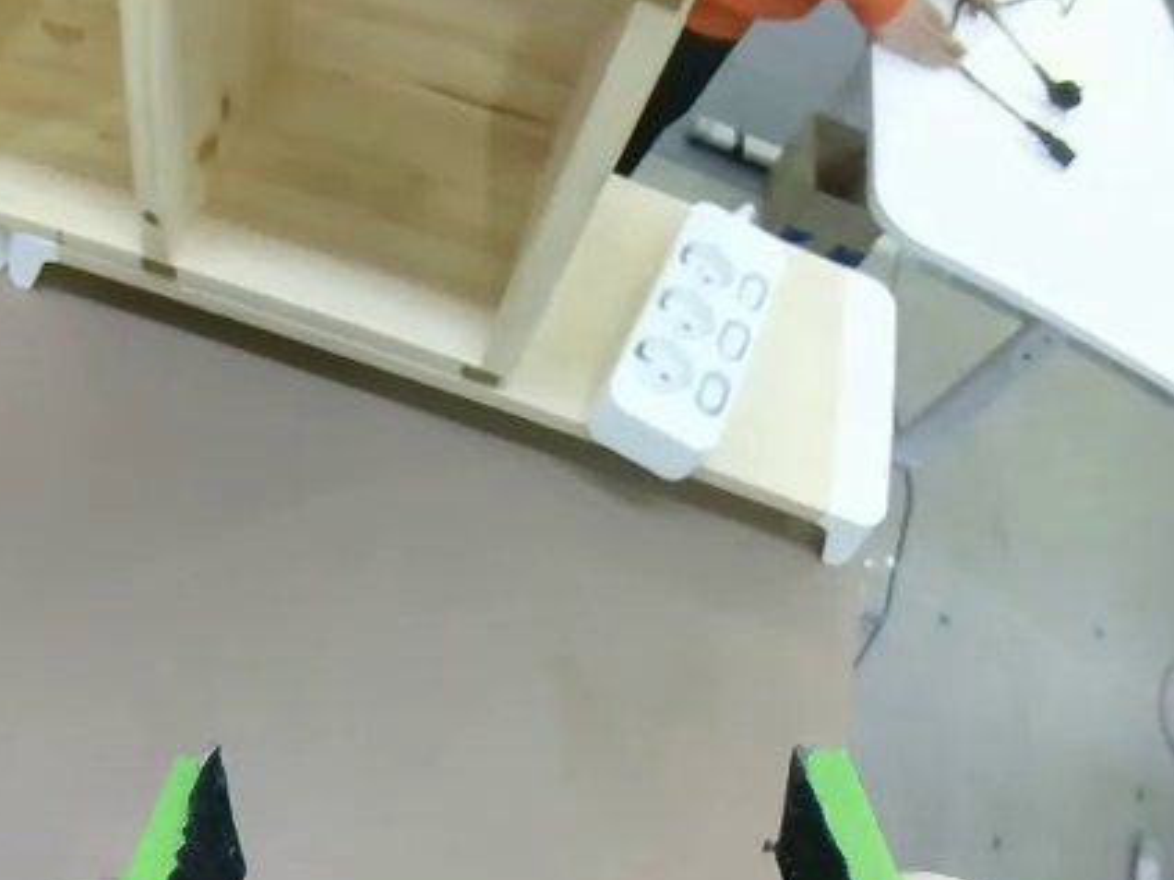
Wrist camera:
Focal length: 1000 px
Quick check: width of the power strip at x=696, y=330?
Around 7.0 cm
